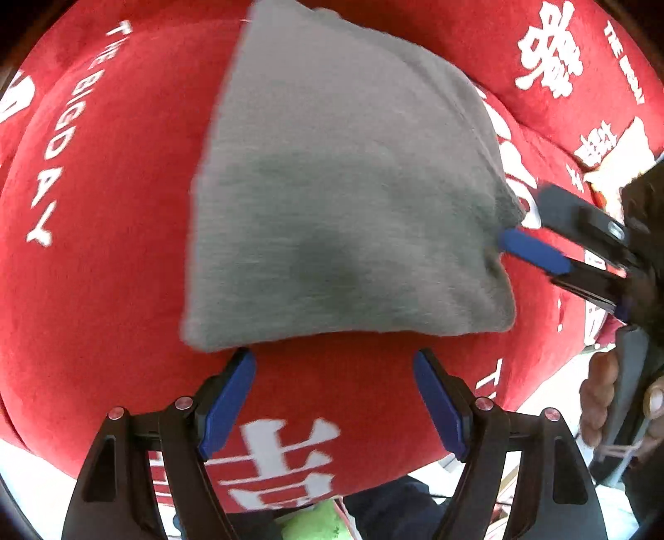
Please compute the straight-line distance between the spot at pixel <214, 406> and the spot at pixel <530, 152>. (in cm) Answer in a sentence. The 3D distance between the spot at pixel <214, 406> and the spot at pixel <530, 152> comes to 55.2 centimeters.
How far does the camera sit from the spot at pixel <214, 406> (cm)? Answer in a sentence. In camera coordinates, the spot at pixel <214, 406> has a depth of 7.4 centimeters.
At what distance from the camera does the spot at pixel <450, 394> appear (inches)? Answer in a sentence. In camera coordinates, the spot at pixel <450, 394> has a depth of 3.3 inches.
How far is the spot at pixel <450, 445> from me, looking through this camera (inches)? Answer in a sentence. Looking through the camera, the spot at pixel <450, 445> is about 2.7 inches away.
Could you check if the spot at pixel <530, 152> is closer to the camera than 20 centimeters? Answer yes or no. No
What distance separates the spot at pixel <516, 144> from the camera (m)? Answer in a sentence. In this image, the depth of the spot at pixel <516, 144> is roughly 0.285 meters.
